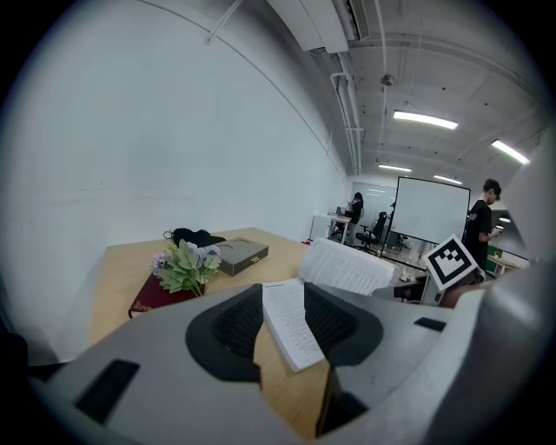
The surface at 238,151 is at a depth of 0.86 meters.
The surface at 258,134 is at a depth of 0.97 meters.
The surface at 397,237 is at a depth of 3.62 meters.
